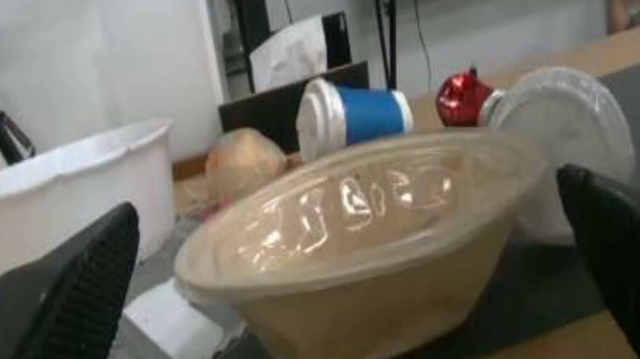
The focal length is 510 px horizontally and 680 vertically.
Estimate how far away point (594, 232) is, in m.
0.104
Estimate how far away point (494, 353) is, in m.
0.254
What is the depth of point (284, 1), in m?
2.825
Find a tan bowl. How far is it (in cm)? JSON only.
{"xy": [355, 259], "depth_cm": 21.5}
